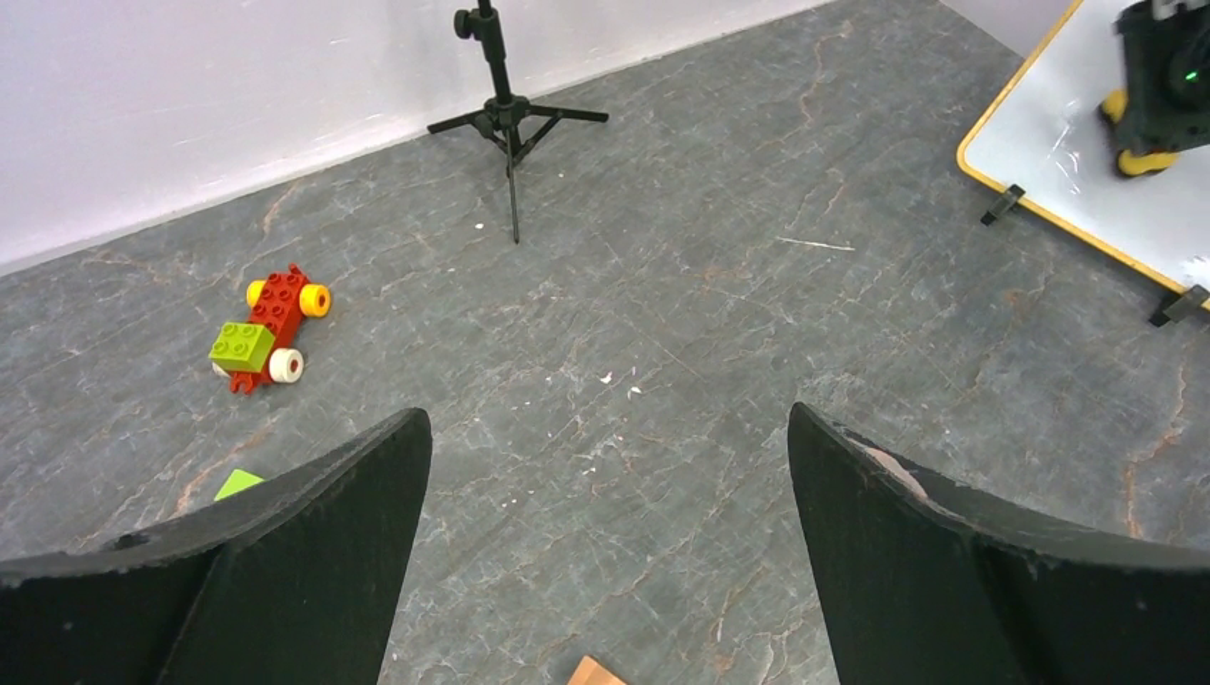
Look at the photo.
Q1. If the image is rotated 180 degrees, which side of the black clip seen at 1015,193 does the green brick seen at 241,348 end up on: right or left?
A1. right

Q2. Nudging the black clip so it sits further from the image's vertical centre line means moving it which way, right or left?
A2. right

Q3. After a vertical flip (top swapped with bottom), which half of the image would the green brick seen at 241,348 be in, right or left?
A3. left

